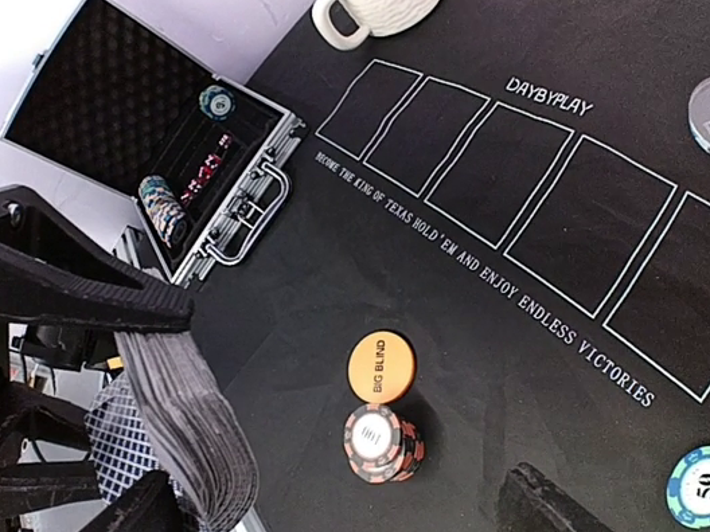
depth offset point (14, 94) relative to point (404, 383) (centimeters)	14.4
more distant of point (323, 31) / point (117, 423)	point (323, 31)
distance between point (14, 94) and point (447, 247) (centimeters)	53.4
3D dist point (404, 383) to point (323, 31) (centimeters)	31.8
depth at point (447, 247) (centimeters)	30.1
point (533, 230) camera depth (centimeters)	26.8
